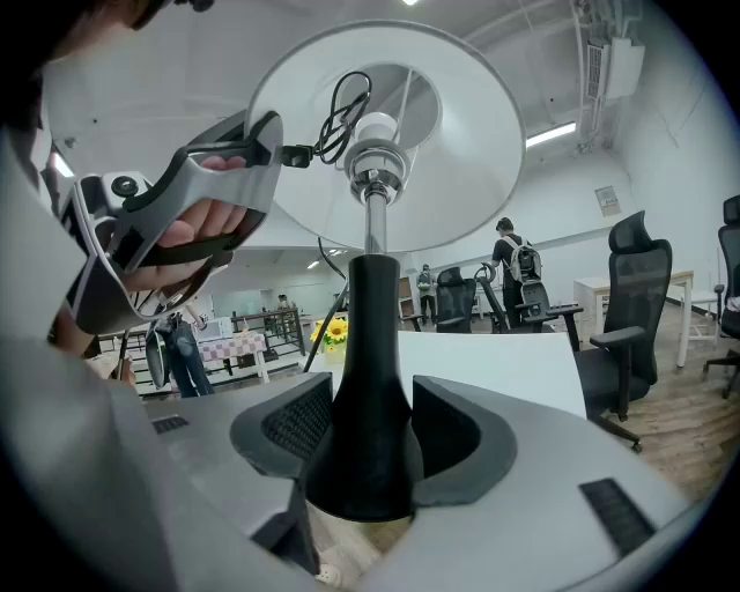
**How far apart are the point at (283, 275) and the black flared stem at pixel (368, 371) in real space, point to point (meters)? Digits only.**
6.02

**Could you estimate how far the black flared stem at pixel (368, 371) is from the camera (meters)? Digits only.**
0.09

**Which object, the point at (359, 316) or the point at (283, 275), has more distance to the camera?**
point at (283, 275)

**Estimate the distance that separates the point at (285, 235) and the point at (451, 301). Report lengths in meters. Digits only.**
3.19

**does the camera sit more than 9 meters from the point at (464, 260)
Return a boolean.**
false

